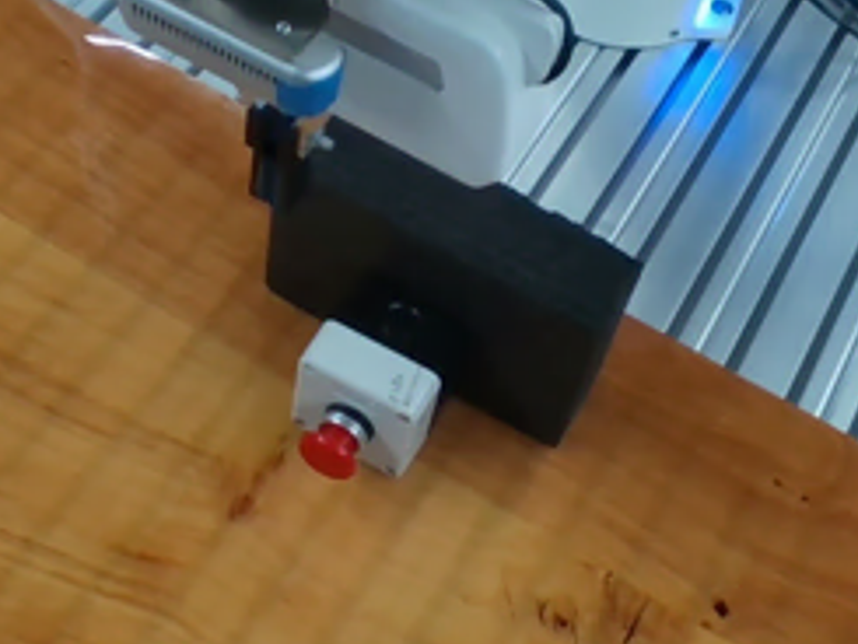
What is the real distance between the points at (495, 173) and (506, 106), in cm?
3.2
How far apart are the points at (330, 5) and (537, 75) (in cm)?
7.6
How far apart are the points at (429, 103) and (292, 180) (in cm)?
12.1
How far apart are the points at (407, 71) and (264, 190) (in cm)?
13.2
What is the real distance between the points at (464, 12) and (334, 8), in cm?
4.7
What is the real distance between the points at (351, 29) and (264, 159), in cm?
11.0
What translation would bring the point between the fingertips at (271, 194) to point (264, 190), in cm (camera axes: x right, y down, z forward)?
-0.2, -0.1, -1.4
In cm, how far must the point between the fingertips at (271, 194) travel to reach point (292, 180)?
2.2
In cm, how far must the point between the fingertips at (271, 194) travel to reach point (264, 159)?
3.3
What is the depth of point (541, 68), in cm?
54.0
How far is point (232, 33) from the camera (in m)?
0.59
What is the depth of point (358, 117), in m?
0.59
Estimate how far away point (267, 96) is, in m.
0.64
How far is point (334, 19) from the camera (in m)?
0.56
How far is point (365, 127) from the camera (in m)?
0.59
